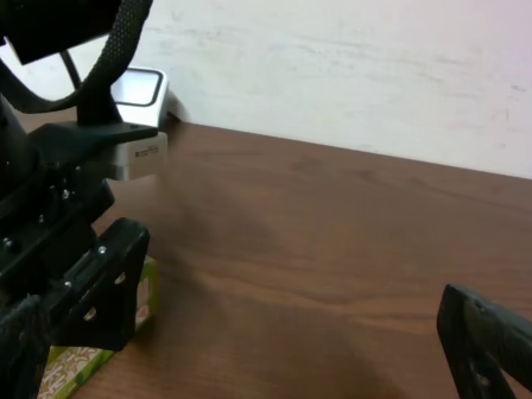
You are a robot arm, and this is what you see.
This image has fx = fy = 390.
Is the green box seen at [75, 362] left or right of the gripper, and by how much?
(a) right 0.094 meters
(b) left 0.094 meters
b
How much more must the gripper move forward for its fingers to be level with the green box?
(a) 0.086 meters
(b) 0.060 meters
(c) 0.042 meters
(d) 0.124 meters
a
Using the camera on the wrist, should the hand be nudged up or down to point right at the green box?
(a) up
(b) down
b
